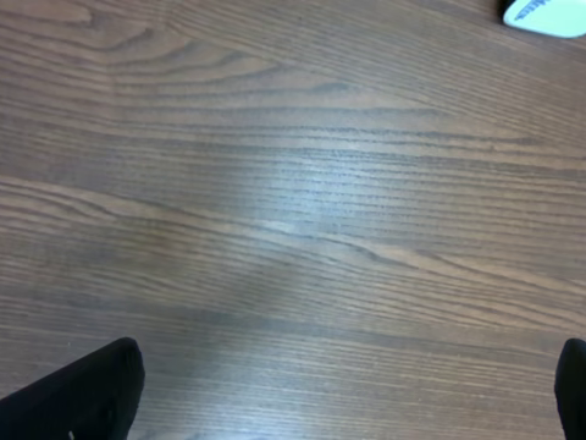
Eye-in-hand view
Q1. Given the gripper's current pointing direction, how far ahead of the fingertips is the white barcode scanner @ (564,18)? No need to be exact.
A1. approx. 30 centimetres

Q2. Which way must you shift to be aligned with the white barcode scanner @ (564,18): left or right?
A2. right

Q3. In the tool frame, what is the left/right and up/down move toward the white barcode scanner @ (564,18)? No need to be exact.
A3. right: 19 centimetres, then up: 8 centimetres

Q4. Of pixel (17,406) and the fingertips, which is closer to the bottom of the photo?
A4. pixel (17,406)

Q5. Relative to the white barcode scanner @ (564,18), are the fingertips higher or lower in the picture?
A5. lower

